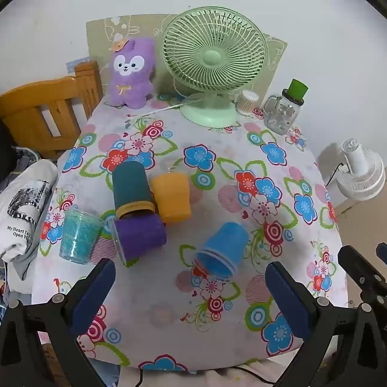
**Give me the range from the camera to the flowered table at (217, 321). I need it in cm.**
around 24.7 cm

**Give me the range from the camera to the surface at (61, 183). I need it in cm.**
around 33.2 cm

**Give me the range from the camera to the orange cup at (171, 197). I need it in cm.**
around 29.1 cm

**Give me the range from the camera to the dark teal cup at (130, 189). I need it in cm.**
around 28.8 cm

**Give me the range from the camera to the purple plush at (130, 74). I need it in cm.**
around 40.1 cm

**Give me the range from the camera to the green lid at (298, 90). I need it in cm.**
around 39.4 cm

